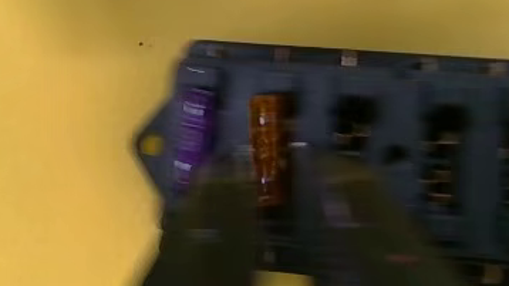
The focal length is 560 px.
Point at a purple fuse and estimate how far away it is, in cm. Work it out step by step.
Location: (196, 104)
Edge pixels: (191, 178), (198, 88)
Span in pixels = sqrt((198 - 191)**2 + (178 - 88)**2) = 90 px
Actual span ~ 1.8 cm
Distance from the camera = focal length * actual span / span in pixels = 560 * 1.8 / 90 = 11.2 cm
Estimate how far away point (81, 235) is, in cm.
12.9
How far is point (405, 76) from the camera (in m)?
0.10
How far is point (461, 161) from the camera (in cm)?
10.1
